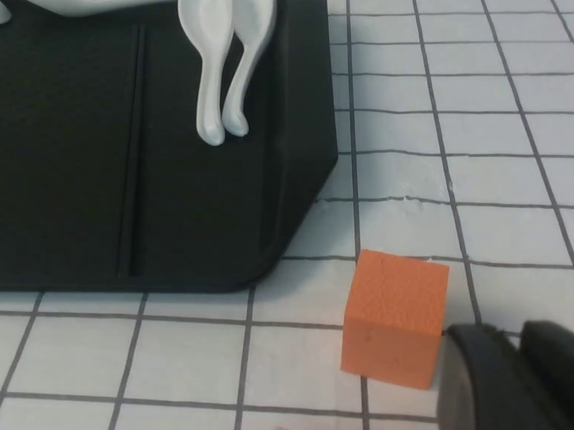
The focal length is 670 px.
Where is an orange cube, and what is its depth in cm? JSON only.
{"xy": [399, 285], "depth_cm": 24.5}
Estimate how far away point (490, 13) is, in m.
0.461
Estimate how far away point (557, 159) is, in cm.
34.9
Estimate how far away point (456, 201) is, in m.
0.331
